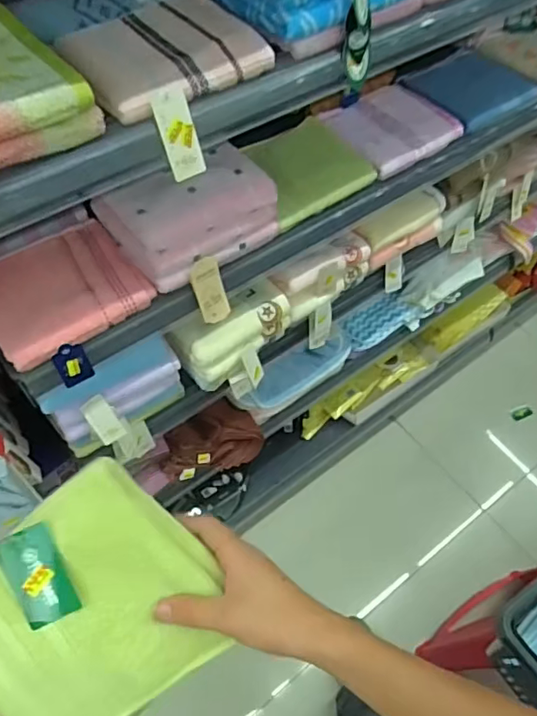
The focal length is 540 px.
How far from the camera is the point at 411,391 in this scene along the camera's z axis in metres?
1.714

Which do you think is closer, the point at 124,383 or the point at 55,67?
the point at 55,67

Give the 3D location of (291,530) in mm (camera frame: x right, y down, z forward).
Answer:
(74, 545, 1704)

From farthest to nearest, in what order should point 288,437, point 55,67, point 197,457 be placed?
point 288,437, point 197,457, point 55,67

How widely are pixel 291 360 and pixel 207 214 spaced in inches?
22.42

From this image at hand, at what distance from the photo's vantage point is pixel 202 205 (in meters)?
0.666

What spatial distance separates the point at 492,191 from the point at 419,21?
0.576 m

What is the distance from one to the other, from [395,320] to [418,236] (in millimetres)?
355

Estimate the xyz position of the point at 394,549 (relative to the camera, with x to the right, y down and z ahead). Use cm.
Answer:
(40.5, 61.7, 173.2)

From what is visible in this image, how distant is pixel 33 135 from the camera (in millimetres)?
454

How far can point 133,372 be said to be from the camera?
2.535ft

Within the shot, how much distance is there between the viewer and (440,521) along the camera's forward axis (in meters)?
1.739

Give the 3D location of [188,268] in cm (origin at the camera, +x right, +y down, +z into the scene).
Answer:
(-10.2, -11.4, 69.2)

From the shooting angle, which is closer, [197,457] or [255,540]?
[197,457]

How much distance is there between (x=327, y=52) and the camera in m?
0.582

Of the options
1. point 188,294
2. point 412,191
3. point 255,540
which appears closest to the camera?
point 188,294

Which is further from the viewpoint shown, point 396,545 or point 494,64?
point 396,545

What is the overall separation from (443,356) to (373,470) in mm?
426

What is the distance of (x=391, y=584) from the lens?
1727 millimetres

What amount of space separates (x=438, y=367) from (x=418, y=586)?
0.703 metres

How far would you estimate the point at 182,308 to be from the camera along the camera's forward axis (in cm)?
73.2

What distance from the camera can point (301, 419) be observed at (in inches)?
59.47

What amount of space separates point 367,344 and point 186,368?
1.961 feet
